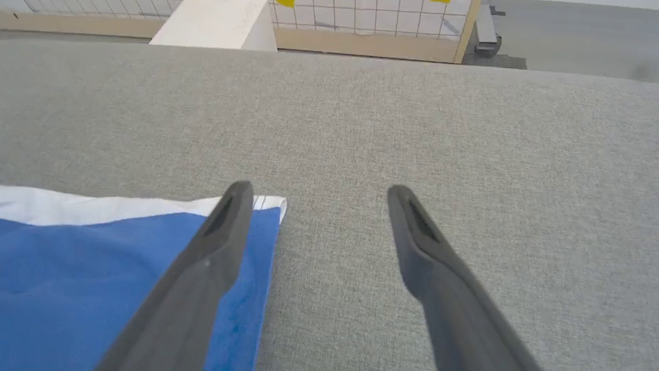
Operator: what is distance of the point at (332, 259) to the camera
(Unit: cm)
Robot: 21.1 centimeters
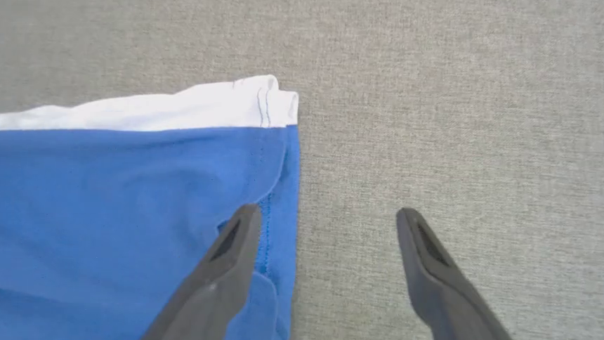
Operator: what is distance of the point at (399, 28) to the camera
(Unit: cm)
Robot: 18.9 centimeters
